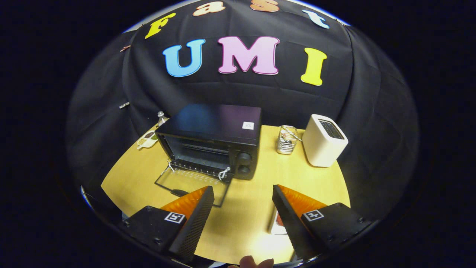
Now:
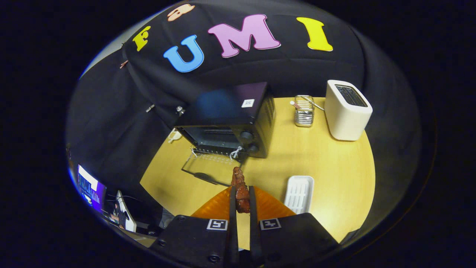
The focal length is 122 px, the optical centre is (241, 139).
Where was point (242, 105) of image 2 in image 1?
[243, 127]
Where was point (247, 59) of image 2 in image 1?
[240, 80]
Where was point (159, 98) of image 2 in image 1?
[136, 97]
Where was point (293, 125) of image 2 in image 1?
[275, 152]
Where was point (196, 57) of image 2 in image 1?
[192, 64]
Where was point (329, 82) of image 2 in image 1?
[313, 116]
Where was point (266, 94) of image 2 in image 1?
[261, 119]
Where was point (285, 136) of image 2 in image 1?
[267, 161]
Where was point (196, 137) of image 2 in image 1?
[174, 149]
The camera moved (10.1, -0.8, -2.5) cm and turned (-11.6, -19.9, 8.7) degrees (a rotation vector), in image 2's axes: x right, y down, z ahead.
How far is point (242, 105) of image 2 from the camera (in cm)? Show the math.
Same point in image 1: (243, 127)
Lens distortion: too large to triangulate
Depth by eye ≈ 33.4 cm
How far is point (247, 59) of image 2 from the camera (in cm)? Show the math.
Same point in image 1: (240, 80)
Lens distortion: too large to triangulate
Depth by eye ≈ 55.6 cm
